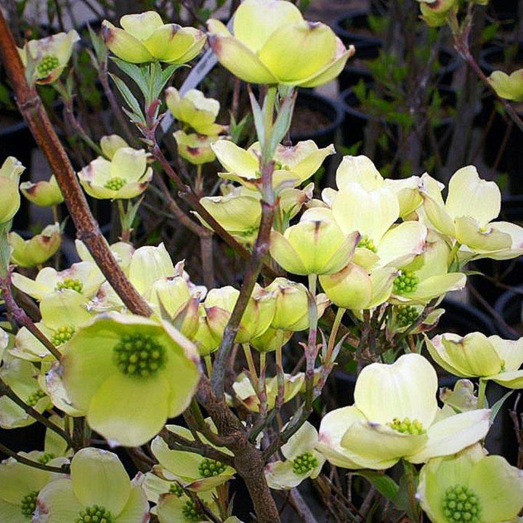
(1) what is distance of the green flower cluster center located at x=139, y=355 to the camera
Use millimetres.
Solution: 470 millimetres
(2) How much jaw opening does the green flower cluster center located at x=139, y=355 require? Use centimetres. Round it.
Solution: 2 centimetres
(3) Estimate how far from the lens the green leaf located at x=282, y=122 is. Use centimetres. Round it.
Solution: 46 centimetres
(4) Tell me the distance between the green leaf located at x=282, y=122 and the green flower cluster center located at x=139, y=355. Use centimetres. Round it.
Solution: 10 centimetres
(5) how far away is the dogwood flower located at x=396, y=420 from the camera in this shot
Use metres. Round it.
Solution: 0.50 metres
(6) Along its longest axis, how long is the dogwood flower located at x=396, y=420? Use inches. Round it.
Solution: 3 inches
